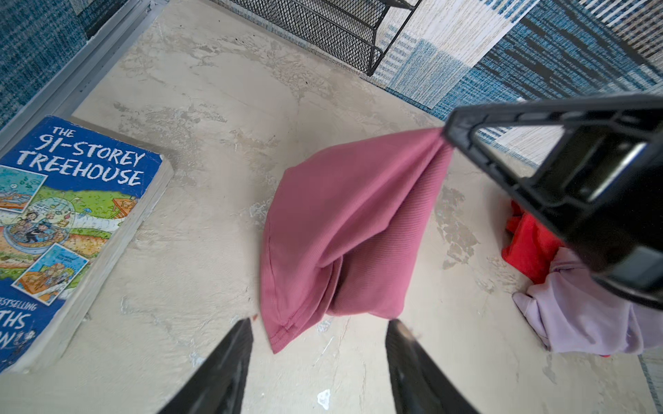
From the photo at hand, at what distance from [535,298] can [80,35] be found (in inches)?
33.57

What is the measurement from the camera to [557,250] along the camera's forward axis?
451 millimetres

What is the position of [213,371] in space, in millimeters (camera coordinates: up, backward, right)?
(-47, -68, -31)

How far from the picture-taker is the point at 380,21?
421 millimetres

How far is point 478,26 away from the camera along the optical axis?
1.396 ft

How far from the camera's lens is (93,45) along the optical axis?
35.8 cm

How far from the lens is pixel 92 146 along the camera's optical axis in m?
0.25

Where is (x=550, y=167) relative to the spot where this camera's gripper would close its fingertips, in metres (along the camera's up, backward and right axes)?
(0.068, -0.035, 0.129)

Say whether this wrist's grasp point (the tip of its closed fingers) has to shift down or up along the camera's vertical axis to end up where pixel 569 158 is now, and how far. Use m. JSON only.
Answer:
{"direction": "up", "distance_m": 0.071}

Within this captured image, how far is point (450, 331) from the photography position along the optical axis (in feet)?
1.18

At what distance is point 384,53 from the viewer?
0.35m

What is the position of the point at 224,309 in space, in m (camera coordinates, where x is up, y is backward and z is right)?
(-0.116, -0.264, -0.107)

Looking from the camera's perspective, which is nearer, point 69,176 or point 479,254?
point 69,176

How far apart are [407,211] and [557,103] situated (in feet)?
0.32

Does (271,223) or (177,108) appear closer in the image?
(271,223)

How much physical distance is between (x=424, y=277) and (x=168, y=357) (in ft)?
1.16

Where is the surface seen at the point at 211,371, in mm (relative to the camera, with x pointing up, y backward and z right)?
(-47, -67, -31)

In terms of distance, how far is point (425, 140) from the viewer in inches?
6.71

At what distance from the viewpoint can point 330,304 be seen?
265 millimetres

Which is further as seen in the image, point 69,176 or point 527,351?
point 527,351

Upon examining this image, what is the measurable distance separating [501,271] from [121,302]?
0.59 m

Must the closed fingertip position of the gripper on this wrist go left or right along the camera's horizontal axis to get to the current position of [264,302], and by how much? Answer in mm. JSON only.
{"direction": "left", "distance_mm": 64}

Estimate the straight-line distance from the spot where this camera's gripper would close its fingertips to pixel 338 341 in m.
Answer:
0.23

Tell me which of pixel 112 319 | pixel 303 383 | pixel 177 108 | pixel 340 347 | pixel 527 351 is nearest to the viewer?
pixel 112 319

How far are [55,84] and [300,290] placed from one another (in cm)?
42.4

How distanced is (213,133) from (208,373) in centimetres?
32.6

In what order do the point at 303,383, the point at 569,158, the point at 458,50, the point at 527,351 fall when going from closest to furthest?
the point at 569,158 < the point at 303,383 < the point at 527,351 < the point at 458,50
